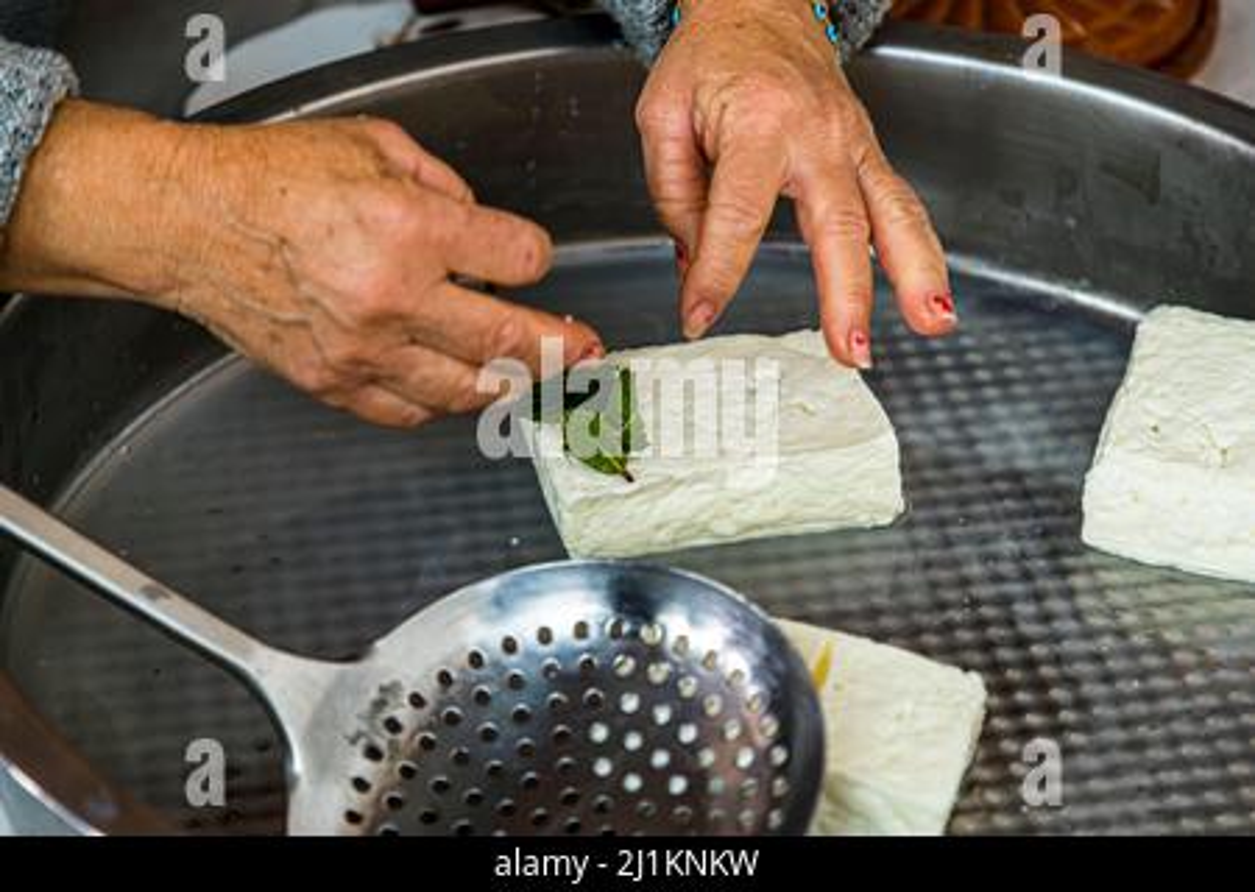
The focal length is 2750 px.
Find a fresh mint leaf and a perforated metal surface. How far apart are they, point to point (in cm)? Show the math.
Fresh mint leaf: at (595, 419), depth: about 93.0 cm
Perforated metal surface: at (595, 723), depth: about 83.0 cm
Offset across the image: about 9.3 cm
Depth offset = 93.0 - 83.0 = 10.0 cm
Distance = sqrt(offset across the image^2 + depth offset^2) = sqrt(9.3^2 + 10.0^2) = 13.7 cm
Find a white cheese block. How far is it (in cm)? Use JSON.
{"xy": [737, 478], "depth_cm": 92.6}
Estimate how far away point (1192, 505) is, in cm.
91.7
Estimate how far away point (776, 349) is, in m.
0.974
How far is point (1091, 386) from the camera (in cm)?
99.9
